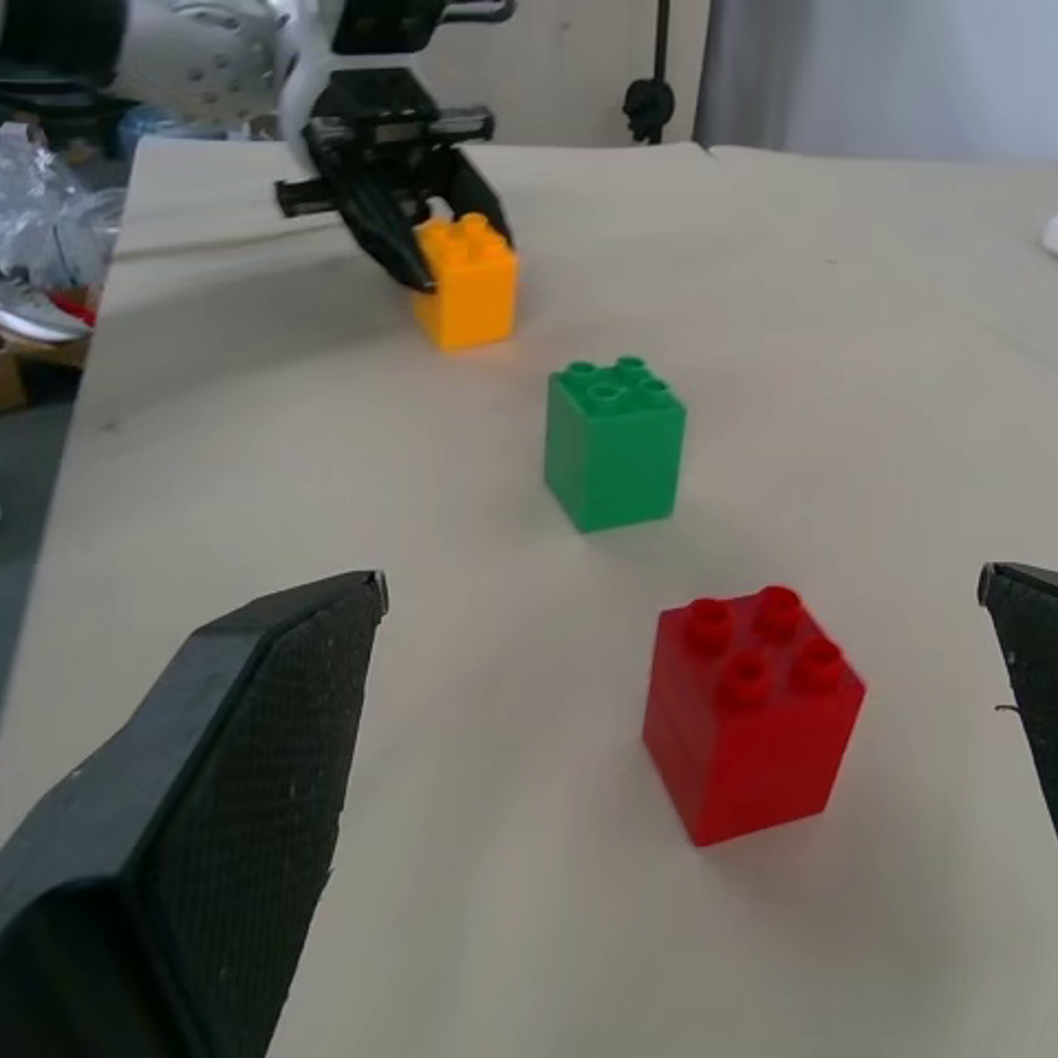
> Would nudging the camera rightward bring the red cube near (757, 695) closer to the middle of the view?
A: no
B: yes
B: yes
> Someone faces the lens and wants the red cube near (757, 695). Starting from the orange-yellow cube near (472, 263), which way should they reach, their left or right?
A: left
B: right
A: left
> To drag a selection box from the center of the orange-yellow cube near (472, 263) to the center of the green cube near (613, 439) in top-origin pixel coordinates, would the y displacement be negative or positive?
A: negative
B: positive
B: positive
